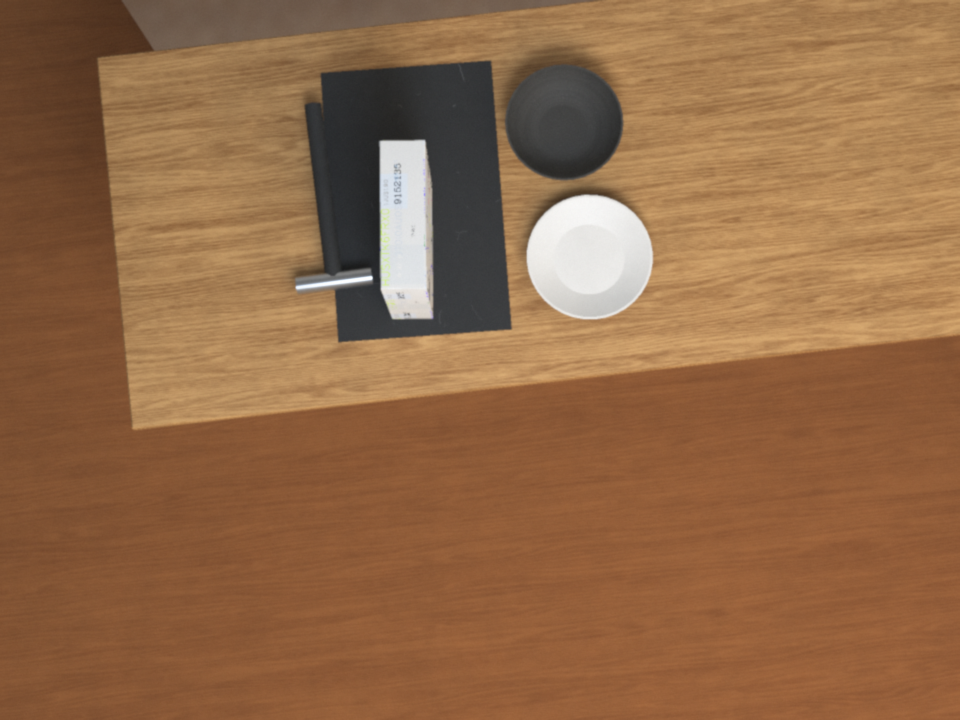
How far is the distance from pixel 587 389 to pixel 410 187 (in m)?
1.174

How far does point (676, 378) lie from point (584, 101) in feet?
3.040

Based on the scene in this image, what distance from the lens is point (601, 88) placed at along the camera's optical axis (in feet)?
8.779

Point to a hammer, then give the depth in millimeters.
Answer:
[326,217], 2662 millimeters

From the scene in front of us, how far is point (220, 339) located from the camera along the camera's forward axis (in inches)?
105.13

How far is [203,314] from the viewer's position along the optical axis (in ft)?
8.775

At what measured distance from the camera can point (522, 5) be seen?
131.84 inches

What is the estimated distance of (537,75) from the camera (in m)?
2.671

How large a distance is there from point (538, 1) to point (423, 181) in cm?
104.4

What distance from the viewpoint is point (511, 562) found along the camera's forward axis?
3.461m

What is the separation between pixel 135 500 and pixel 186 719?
0.420 m

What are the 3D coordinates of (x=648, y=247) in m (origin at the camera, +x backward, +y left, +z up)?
(-2.658, -0.243, 0.162)

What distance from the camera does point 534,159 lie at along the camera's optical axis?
2.680 meters

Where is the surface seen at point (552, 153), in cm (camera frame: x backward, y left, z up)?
(-269.4, -10.6, 30.2)

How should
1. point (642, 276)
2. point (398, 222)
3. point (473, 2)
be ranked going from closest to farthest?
point (398, 222), point (642, 276), point (473, 2)

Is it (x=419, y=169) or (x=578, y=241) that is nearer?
(x=419, y=169)

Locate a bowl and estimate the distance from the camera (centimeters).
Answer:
[564, 122], 269.9 centimeters

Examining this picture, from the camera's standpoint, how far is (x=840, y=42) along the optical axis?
8.907 ft

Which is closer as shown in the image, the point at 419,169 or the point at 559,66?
the point at 419,169
